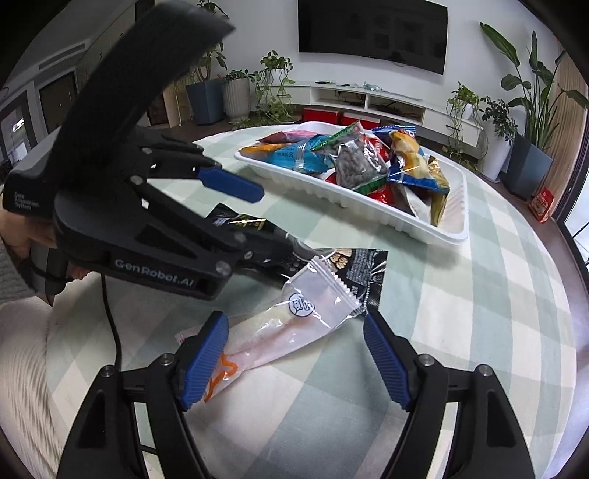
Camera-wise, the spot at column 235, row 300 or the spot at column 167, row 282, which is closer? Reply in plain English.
Between the spot at column 235, row 300 and the spot at column 167, row 282, the one that comes first in depth is the spot at column 167, row 282.
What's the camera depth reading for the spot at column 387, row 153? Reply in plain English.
The spot at column 387, row 153 lies at roughly 23.9cm from the camera.
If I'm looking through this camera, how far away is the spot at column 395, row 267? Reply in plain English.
The camera depth at the spot at column 395, row 267 is 17.8cm.
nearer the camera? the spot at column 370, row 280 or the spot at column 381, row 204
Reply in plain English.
Comparing the spot at column 370, row 280 with the spot at column 381, row 204, the nearer to the camera is the spot at column 370, row 280.
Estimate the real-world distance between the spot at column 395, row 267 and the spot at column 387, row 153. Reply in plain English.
The spot at column 387, row 153 lies at a distance from the spot at column 395, row 267 of about 15.0cm.
